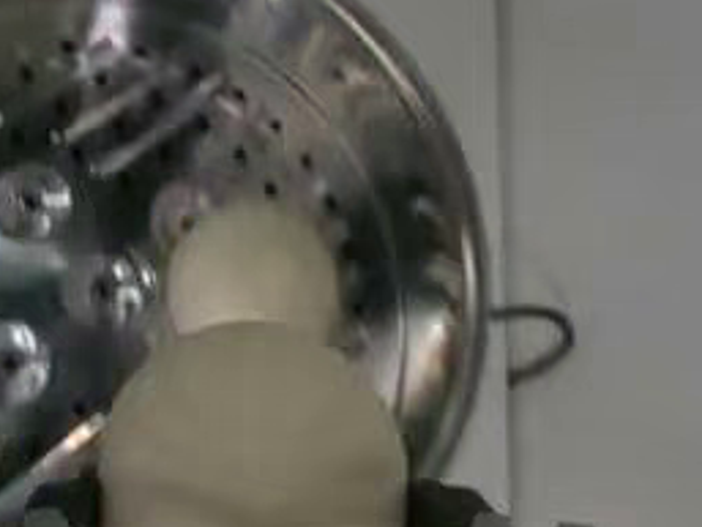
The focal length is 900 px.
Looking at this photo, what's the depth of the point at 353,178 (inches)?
17.1 inches.
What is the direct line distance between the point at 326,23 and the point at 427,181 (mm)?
82 millimeters.
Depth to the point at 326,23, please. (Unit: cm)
39.4 centimeters.
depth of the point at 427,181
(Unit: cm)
38.8 centimeters.
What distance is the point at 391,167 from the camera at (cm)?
40.9 centimeters.
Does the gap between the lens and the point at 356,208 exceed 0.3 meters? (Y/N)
Y.
